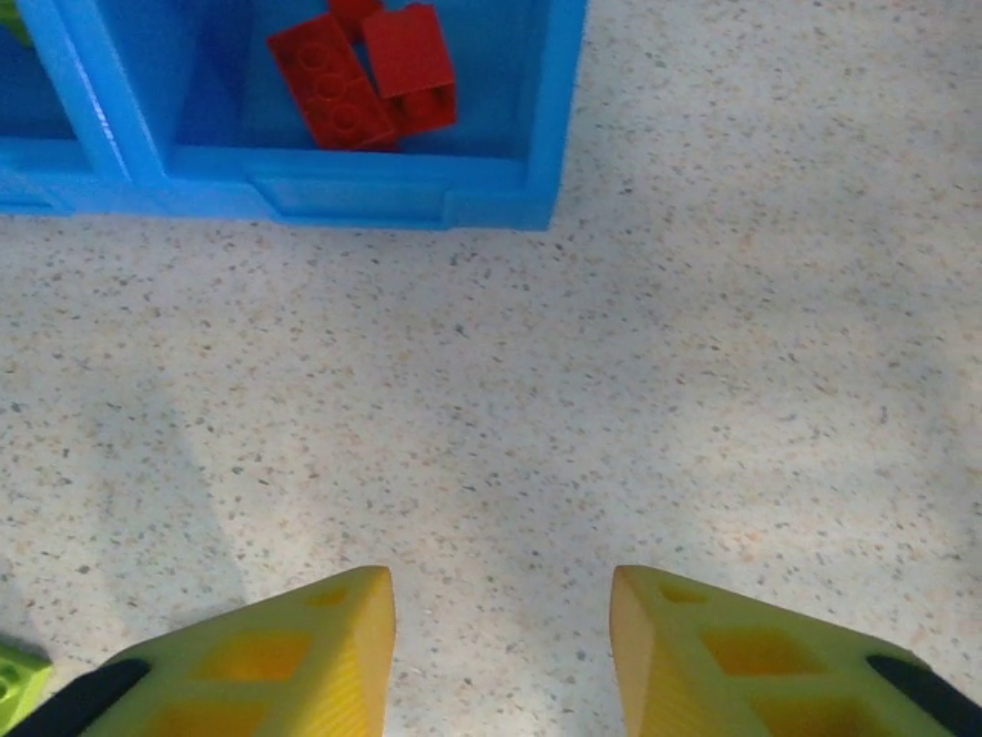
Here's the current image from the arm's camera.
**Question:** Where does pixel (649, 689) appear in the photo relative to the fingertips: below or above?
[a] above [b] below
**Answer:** [b]

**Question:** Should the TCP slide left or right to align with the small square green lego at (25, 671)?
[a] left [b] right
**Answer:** [a]

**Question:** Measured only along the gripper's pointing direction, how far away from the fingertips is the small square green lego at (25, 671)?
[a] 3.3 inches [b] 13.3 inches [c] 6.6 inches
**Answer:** [a]

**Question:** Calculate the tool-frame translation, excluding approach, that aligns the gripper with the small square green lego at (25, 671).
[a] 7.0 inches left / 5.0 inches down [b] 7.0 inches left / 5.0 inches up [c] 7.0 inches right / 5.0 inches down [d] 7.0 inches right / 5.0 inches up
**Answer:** [a]

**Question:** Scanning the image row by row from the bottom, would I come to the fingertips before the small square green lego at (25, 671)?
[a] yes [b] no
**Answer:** [b]

